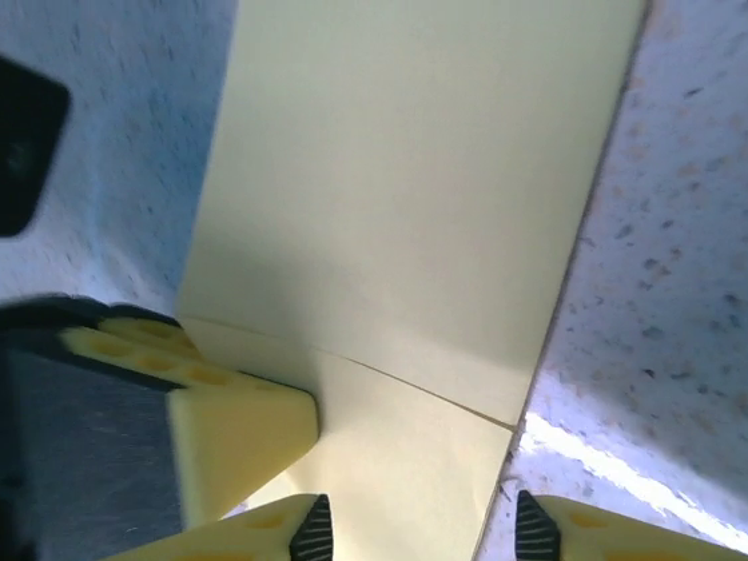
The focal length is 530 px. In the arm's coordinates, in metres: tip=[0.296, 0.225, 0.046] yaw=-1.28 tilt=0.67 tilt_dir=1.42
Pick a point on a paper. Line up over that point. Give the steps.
Paper: at (408, 147)
Where the gripper would land: (521, 444)
Offset right in the image ≈ -0.030 m
Offset up in the image ≈ 0.071 m
Image right, in the arm's axes = (cos(yaw), sin(yaw)) = (cos(-1.28), sin(-1.28)) = (0.287, -0.958)
Image up, in the arm's axes = (-sin(yaw), cos(yaw)) = (0.958, 0.287)
Move = offset right × image right + offset up × image up = -0.030 × (0.287, -0.958) + 0.071 × (0.958, 0.287) = (0.059, 0.049) m
Goal = tip + move = (0.296, 0.225) + (0.059, 0.049) = (0.355, 0.274) m
Length of the move = √(0.059² + 0.049²) = 0.077 m
Lined up already (within 0.02 m)? 0.077 ≥ 0.02, so no
